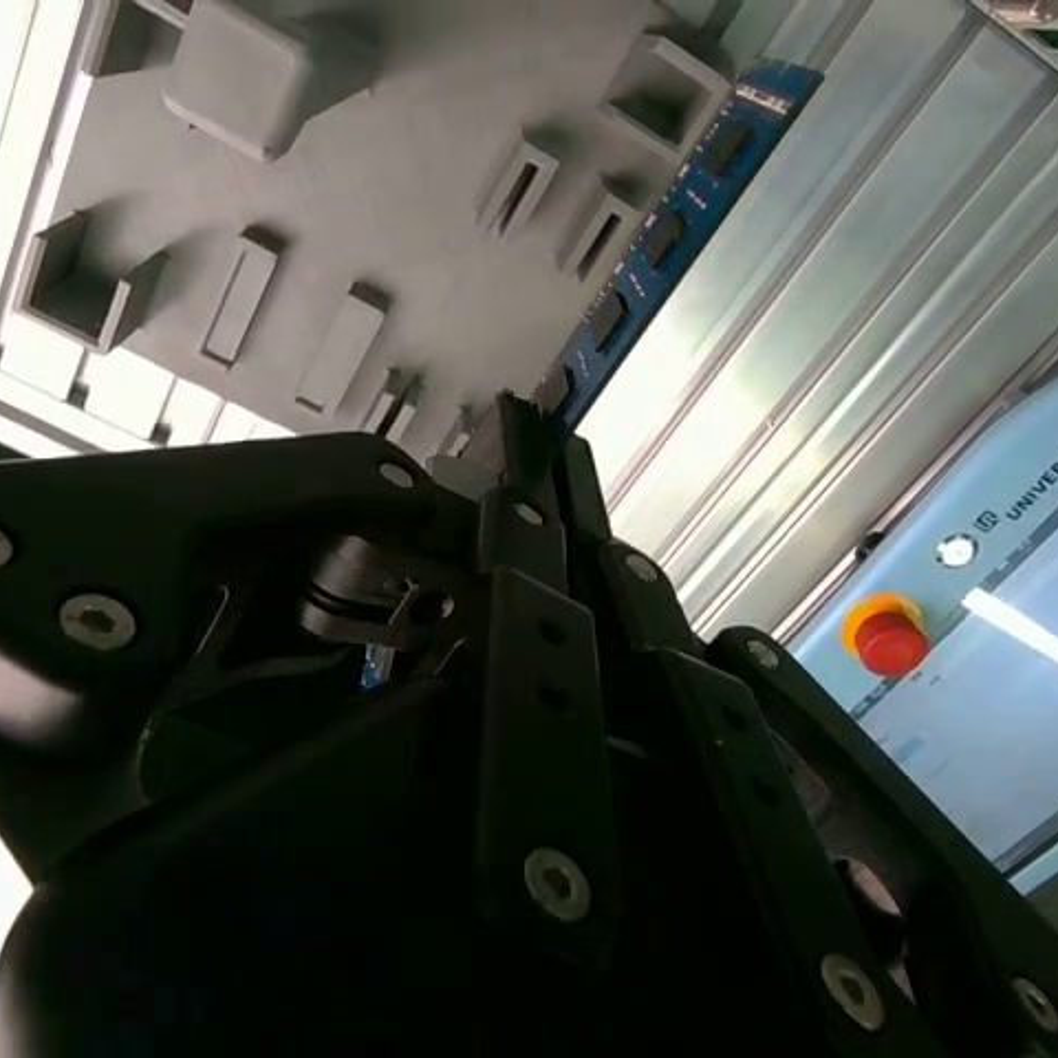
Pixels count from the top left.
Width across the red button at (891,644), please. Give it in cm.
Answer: Looks like 3.0 cm.
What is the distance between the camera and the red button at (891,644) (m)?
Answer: It's 0.385 m away.
